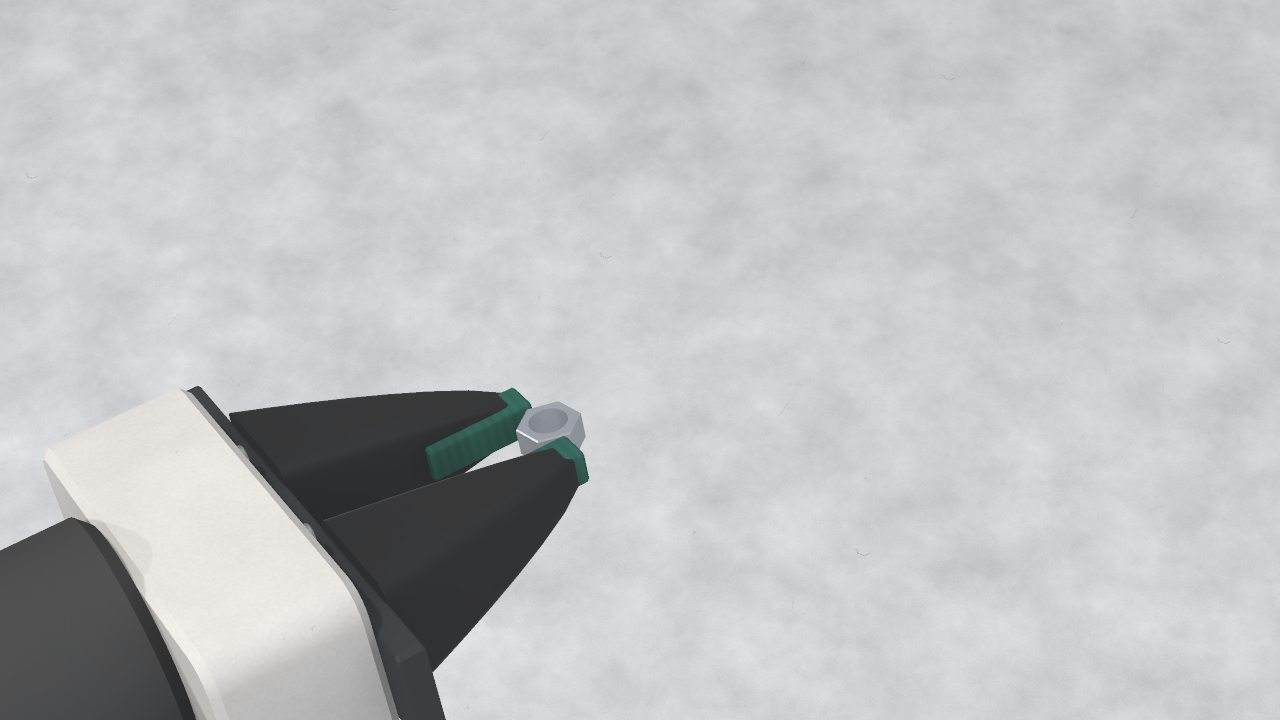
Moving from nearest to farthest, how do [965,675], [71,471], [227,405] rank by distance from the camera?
[71,471] < [965,675] < [227,405]

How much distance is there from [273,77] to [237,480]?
4.968 feet

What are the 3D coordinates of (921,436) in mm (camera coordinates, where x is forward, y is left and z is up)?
(1752, -198, -54)

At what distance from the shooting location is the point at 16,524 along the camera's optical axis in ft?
5.674

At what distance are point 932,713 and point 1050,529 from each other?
0.553 feet

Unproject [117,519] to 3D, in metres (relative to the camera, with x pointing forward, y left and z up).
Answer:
(0.507, 0.107, -0.033)

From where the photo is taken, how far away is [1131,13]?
2004mm

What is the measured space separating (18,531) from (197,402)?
123.8 cm

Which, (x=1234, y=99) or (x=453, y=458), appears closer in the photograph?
(x=453, y=458)

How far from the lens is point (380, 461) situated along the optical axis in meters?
0.539

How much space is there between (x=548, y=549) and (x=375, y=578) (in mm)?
1213

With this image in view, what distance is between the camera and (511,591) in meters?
1.683

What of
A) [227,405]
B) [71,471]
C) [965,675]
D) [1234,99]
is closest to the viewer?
[71,471]

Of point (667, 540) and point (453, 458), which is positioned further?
point (667, 540)

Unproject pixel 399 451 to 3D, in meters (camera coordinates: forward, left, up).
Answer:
(0.540, 0.052, -0.020)

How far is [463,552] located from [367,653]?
0.033 meters

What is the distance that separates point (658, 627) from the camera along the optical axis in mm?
1661

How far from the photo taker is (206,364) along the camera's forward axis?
1812mm

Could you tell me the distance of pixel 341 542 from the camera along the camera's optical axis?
0.504 metres

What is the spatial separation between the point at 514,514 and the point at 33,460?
1311 millimetres

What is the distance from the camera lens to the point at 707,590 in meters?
1.678

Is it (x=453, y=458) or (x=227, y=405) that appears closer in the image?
(x=453, y=458)

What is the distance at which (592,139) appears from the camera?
1937 mm
